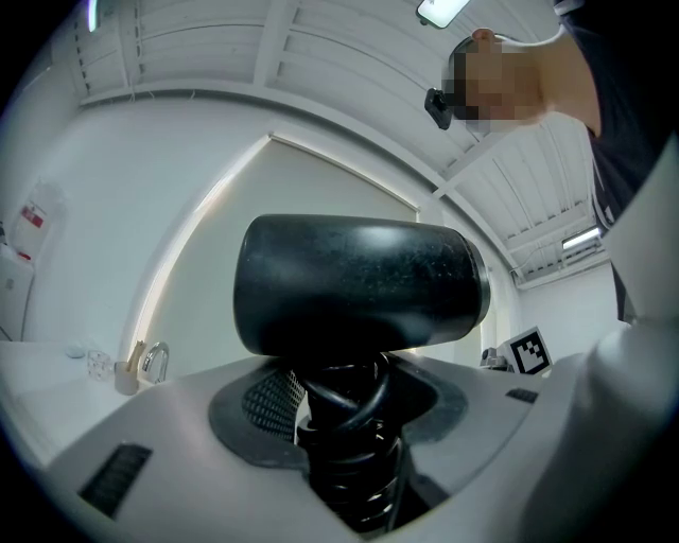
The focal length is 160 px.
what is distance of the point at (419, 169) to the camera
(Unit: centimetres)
134.8 centimetres
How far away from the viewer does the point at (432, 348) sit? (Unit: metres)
0.975 metres
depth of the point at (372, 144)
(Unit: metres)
1.345 metres
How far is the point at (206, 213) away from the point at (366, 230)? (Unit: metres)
1.085 metres
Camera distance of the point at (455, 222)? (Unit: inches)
67.2 inches
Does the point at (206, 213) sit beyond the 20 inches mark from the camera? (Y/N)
Y
